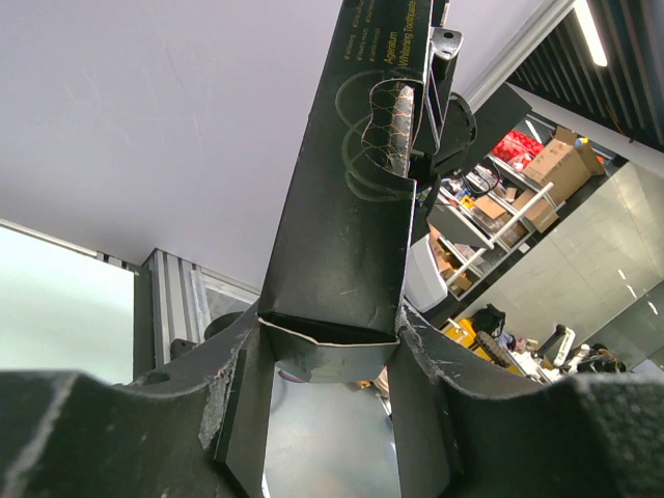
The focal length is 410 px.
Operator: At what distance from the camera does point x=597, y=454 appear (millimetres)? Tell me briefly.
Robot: Point x=597, y=454 appears at a camera distance of 35 mm.
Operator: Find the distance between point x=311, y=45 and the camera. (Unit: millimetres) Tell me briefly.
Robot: Point x=311, y=45 appears at a camera distance of 602 mm.
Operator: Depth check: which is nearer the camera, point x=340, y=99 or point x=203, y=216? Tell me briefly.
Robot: In the comparison between point x=340, y=99 and point x=203, y=216, the closer to the camera is point x=340, y=99.
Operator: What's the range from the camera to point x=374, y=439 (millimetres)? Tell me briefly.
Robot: The z-distance from the camera to point x=374, y=439 is 753 mm.
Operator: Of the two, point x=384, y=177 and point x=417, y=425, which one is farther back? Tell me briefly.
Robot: Of the two, point x=384, y=177 and point x=417, y=425, the farther is point x=384, y=177.
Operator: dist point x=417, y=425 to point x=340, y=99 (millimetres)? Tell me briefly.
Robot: From point x=417, y=425 to point x=340, y=99 it is 111 mm.
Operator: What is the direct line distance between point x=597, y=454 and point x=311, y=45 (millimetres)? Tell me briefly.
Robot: Point x=597, y=454 and point x=311, y=45 are 656 mm apart.
